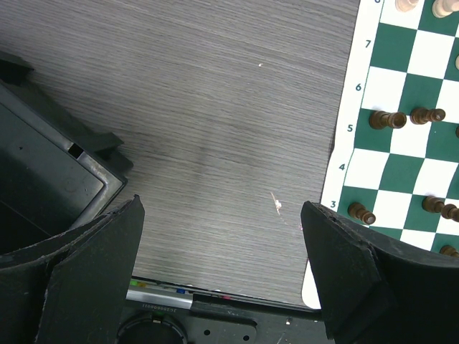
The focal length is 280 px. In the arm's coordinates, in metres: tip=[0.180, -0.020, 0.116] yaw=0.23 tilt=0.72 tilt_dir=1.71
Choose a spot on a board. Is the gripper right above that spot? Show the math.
Board: at (402, 69)
Going straight down, the gripper lands at: (215, 174)
Error right in the image ≈ 0.169 m
Error up in the image ≈ 0.095 m
Image right, in the arm's axes = (cos(yaw), sin(yaw)) = (cos(0.23), sin(0.23)) = (0.974, 0.228)
Image up, in the arm's axes = (-sin(yaw), cos(yaw)) = (-0.228, 0.974)
Move = error right × image right + error up × image up = 0.169 × (0.974, 0.228) + 0.095 × (-0.228, 0.974) = (0.143, 0.131) m
New position = tip + move = (0.180, -0.020) + (0.143, 0.131) = (0.323, 0.111) m
Length of the move = √(0.143² + 0.131²) = 0.194 m
Lined up (within 0.02 m)? 0.194 ≥ 0.02, so no
